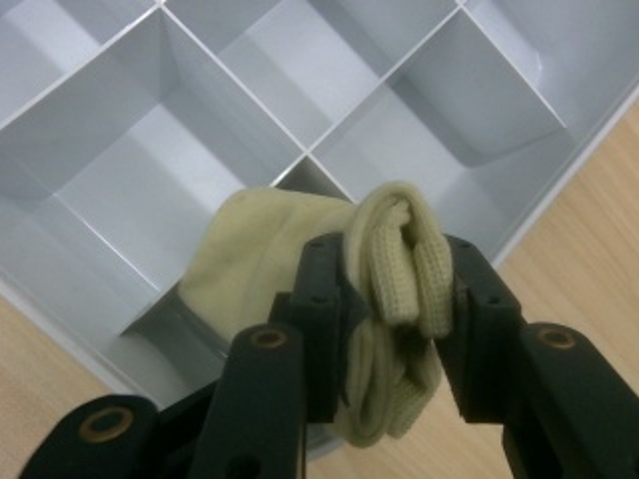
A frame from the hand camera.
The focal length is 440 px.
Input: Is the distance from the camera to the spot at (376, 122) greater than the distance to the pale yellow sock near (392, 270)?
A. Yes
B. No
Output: A
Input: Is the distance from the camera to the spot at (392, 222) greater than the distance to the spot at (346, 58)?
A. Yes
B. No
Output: B
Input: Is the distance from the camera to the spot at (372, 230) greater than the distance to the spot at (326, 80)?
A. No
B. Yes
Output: A
